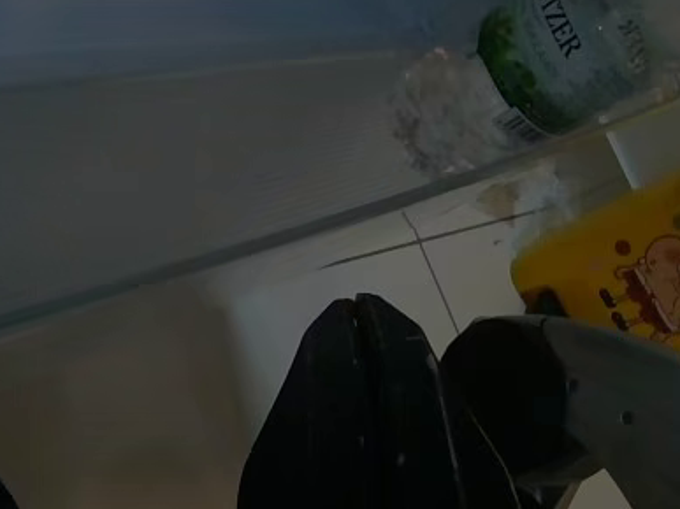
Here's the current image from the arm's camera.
1. Would the spot at [510, 278] be more than 19 inches from the camera in this shot?
Yes
2. how far away is the spot at [468, 448] from the camera in this shot
About 2.9 inches
3. Between the spot at [566, 292] and the spot at [663, 483], which is nearer the lens?
The spot at [663, 483]
4. From this vantage point, how far off is the spot at [675, 476]?
About 10.3 inches
5. Tell me the distance from the viewpoint to the spot at [399, 365].
About 3.2 inches
6. what depth is the spot at [587, 230] at
About 29.4 inches
7. What's the straight distance from the spot at [399, 365] over to the spot at [566, 292]?
About 29.1 inches
8. Now find how far the spot at [587, 230] is from the spot at [675, 476].
About 20.2 inches
